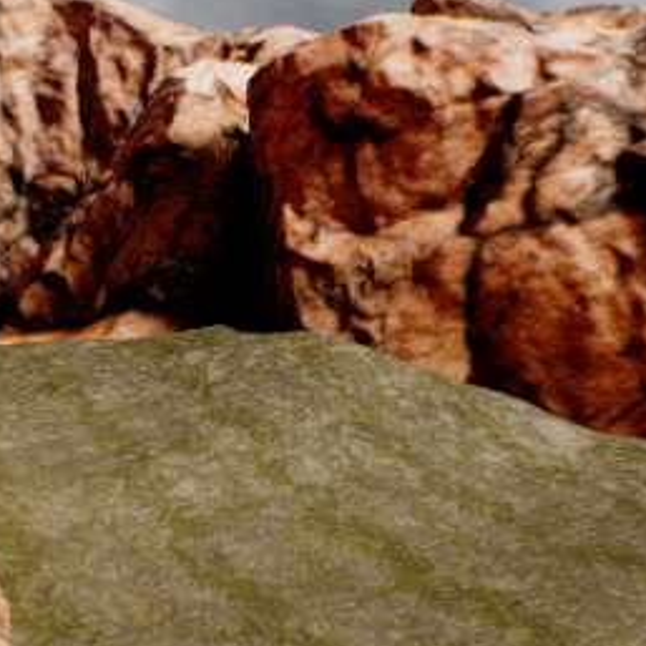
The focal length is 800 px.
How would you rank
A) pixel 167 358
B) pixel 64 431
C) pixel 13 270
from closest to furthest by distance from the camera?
pixel 64 431
pixel 167 358
pixel 13 270

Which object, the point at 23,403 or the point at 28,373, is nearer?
the point at 23,403

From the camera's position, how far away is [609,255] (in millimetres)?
22966

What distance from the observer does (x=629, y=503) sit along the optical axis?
1800cm

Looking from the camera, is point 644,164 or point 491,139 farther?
point 491,139

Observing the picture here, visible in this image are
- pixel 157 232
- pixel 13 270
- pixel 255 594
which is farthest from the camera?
pixel 13 270

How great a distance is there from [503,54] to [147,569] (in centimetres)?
2051

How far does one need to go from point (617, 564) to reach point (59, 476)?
11.0 meters

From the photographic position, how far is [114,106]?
47.8m

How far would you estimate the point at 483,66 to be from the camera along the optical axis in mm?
26898

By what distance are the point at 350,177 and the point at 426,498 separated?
43.6 ft

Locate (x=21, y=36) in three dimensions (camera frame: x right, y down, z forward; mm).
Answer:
(-19893, -18603, 53763)

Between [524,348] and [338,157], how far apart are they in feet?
30.6

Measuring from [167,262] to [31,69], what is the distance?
2864cm

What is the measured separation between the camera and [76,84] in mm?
49839

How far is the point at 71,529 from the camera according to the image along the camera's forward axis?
14505 millimetres

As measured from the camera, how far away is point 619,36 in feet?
95.5

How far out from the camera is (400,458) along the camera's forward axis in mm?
19284

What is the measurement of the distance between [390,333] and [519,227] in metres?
4.76

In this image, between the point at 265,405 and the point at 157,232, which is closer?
the point at 265,405

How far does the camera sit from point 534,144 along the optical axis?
24.8m

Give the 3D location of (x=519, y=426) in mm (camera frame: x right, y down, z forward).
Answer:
(5347, 2901, 22116)

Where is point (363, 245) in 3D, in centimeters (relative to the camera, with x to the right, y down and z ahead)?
(124, -239, 2601)
